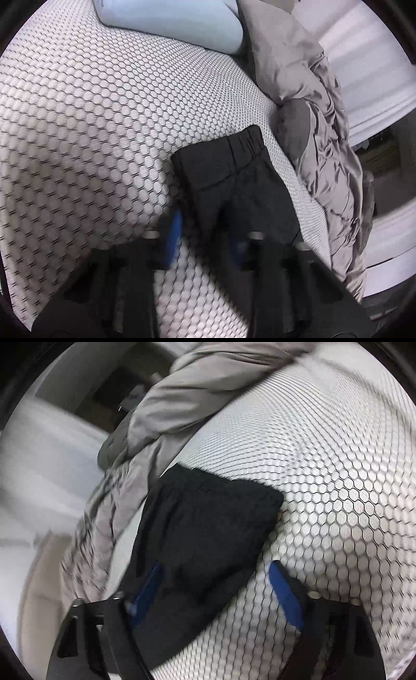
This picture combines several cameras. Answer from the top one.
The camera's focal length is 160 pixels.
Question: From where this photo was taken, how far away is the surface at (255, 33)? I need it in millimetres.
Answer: 318mm

